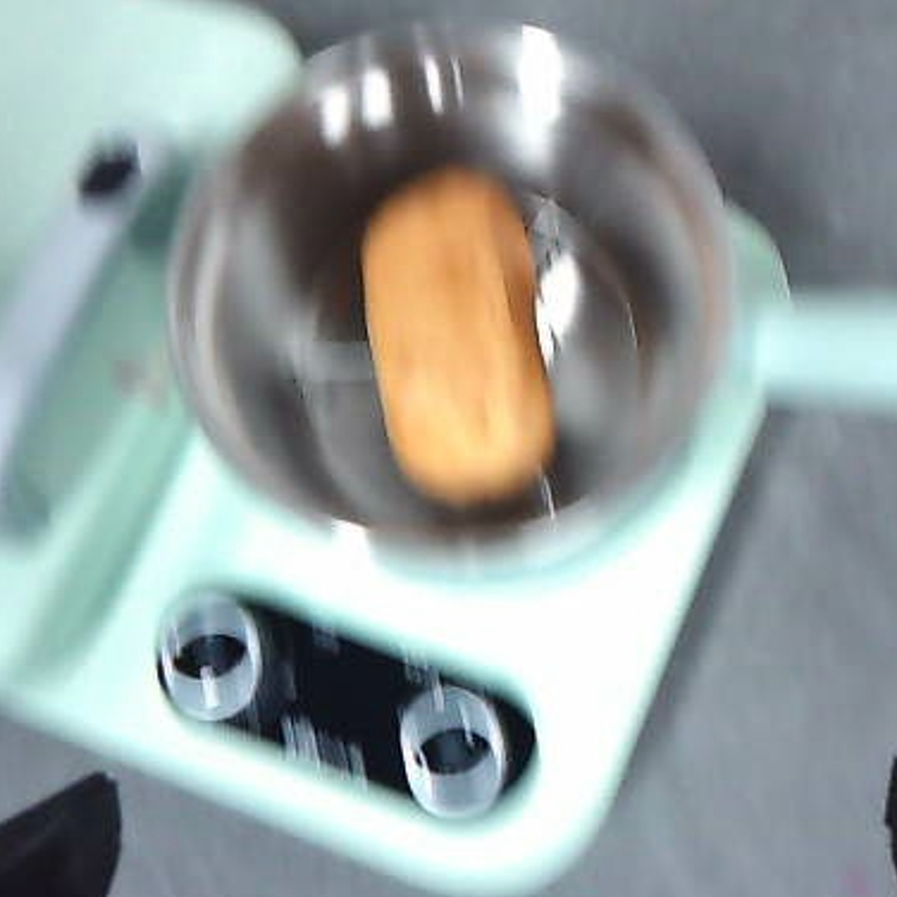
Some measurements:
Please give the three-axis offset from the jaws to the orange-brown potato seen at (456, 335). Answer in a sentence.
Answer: Expressed in the hand's own frame, the displacement to the orange-brown potato seen at (456, 335) is 1.3 centimetres left, 2.1 centimetres up and 18.7 centimetres forward.
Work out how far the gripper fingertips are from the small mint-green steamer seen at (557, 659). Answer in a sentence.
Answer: Distance from the claw tips to the small mint-green steamer seen at (557, 659) is estimated at 23.6 centimetres.
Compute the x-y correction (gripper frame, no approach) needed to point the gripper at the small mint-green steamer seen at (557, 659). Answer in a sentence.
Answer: In the gripper's own frame, pointing the fingers straight at the small mint-green steamer seen at (557, 659) calls for a shift of 1.7 centimetres right and 9.3 centimetres down.
